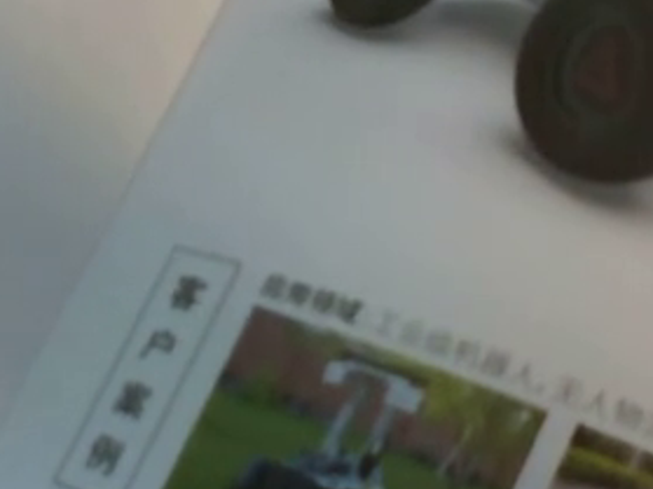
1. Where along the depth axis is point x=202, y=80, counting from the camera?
19.2 centimetres
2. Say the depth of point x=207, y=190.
18.4 centimetres
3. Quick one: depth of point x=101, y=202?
18.5 centimetres
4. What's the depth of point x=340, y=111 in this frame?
18.4 centimetres
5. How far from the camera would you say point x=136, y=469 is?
16.8 centimetres
